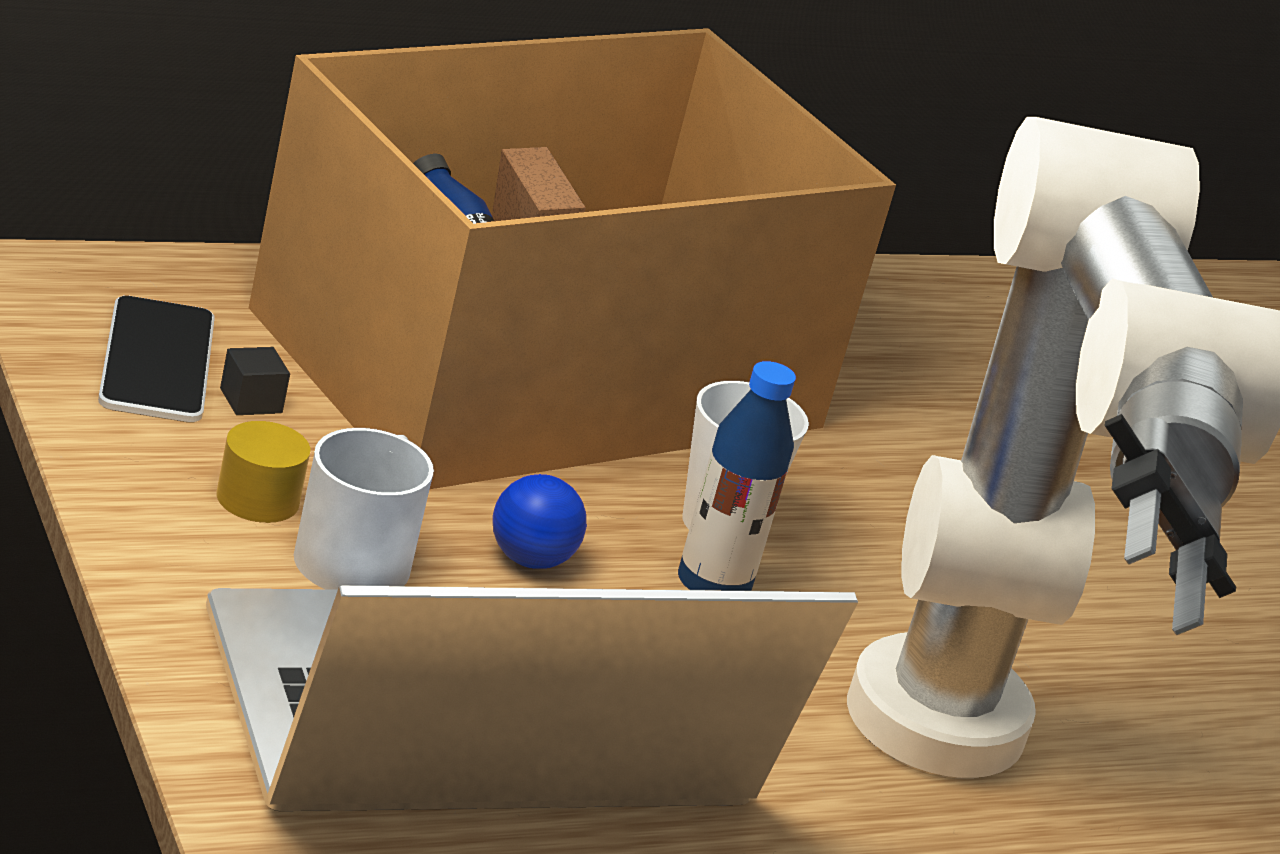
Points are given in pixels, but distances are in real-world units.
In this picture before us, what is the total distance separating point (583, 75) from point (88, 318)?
0.44m

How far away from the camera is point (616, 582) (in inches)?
89.11

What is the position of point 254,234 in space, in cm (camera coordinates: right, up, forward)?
(-34.3, 17.1, 283.5)

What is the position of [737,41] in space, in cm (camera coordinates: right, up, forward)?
(8.9, 35.2, 290.4)

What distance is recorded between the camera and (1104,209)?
198.1 cm

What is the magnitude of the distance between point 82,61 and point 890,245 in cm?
84.0

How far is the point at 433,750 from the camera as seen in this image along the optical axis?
1.95 m

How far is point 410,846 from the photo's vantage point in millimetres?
1963

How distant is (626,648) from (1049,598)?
0.33m

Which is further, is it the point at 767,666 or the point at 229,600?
the point at 229,600

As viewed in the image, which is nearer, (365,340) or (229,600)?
(229,600)

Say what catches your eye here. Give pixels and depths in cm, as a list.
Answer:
- bottle (741, 486): 222.2 cm
- mug (362, 509): 213.8 cm

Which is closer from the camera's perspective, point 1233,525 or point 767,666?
point 767,666

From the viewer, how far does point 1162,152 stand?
200.9cm

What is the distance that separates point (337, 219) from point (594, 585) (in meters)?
0.34

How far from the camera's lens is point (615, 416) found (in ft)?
7.80

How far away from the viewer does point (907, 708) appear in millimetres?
2149

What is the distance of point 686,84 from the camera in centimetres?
258.8
